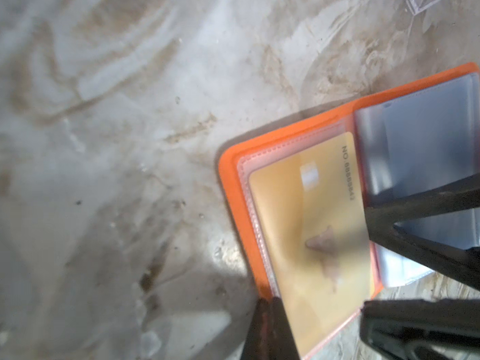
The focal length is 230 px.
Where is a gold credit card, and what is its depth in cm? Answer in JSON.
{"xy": [305, 190], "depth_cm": 9.5}
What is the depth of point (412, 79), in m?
0.14
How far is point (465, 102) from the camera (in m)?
0.12
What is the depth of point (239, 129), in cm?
8.5
